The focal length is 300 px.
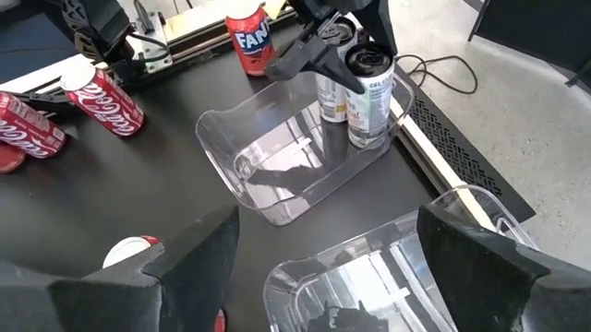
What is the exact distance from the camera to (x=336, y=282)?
38.5 cm

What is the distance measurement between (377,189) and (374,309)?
0.16 m

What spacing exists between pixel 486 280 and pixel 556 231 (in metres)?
1.44

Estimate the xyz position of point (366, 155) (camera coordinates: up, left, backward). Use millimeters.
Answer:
(20, -95, -430)

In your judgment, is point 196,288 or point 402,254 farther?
point 402,254

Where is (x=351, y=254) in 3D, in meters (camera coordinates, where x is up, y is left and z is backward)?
(-0.114, -0.069, -0.400)

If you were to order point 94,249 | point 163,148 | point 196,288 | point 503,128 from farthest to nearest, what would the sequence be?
point 503,128 > point 163,148 > point 94,249 > point 196,288

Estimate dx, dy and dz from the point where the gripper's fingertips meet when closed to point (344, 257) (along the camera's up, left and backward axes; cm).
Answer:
(-10.0, -4.9, -28.9)

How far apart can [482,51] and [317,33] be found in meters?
1.70

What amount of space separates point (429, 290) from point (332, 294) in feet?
0.39

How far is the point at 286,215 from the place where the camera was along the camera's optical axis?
1.368ft

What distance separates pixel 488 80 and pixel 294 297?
1.60 m

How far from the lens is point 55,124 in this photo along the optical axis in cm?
53.9

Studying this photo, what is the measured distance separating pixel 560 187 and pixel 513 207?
2.666 ft

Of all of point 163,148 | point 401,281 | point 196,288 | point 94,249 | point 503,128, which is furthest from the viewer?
point 503,128

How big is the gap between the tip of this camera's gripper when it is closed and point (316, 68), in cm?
23.4

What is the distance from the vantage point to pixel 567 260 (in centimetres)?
109.5

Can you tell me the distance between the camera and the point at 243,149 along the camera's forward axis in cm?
49.6

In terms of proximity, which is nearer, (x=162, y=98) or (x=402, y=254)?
(x=402, y=254)

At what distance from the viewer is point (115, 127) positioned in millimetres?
506

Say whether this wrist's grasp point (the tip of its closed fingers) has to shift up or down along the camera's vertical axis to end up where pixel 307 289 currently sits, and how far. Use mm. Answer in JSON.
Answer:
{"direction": "down", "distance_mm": 137}

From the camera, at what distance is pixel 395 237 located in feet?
1.32

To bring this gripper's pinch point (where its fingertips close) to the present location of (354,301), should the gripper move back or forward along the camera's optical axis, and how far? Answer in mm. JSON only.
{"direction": "forward", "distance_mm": 263}

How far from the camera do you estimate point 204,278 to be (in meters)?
0.08

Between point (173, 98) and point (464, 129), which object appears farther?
point (464, 129)

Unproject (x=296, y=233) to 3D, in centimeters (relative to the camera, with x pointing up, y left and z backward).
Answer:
(-9.1, 0.4, -42.3)

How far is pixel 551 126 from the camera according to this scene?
134.7 centimetres
